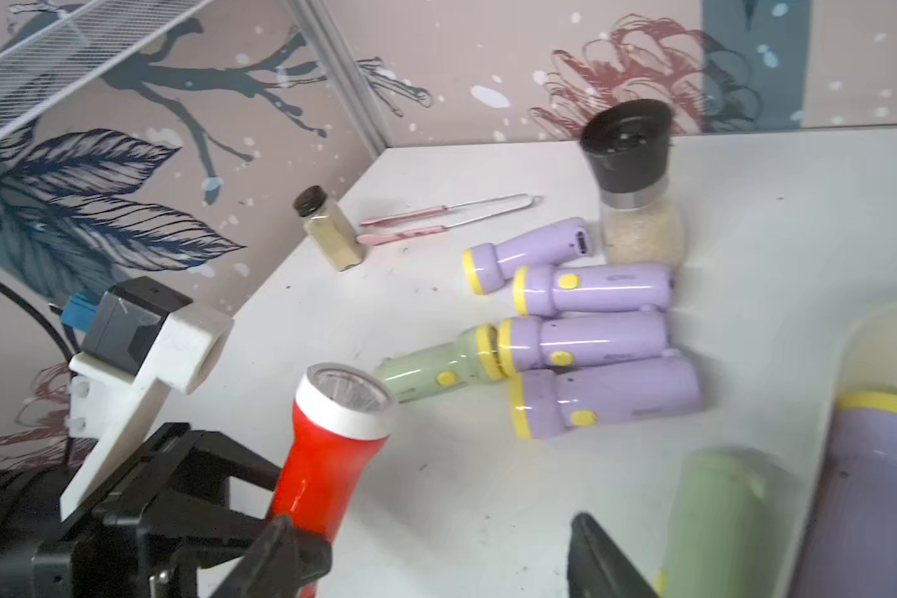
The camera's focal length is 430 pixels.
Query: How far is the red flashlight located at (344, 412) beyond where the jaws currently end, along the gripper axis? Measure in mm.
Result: Only counting the approach direction, the red flashlight located at (344, 412) is forward of the fingertip plane by 82 millimetres.
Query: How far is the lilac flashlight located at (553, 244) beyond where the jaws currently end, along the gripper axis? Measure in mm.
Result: Only counting the approach direction, the lilac flashlight located at (553, 244) is forward of the fingertip plane by 320 millimetres.
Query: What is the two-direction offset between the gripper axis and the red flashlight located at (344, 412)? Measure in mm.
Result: The sideways and vertical offset from the gripper's axis to the red flashlight located at (344, 412) is 40 millimetres to the left and 40 millimetres down.
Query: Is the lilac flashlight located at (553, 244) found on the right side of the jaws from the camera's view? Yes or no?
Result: yes
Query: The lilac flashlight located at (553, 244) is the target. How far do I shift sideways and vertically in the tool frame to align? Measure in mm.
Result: The sideways and vertical offset from the gripper's axis to the lilac flashlight located at (553, 244) is 111 millimetres to the right and 58 millimetres down.
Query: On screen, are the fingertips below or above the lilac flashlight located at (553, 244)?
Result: In the photo, the fingertips are below the lilac flashlight located at (553, 244).
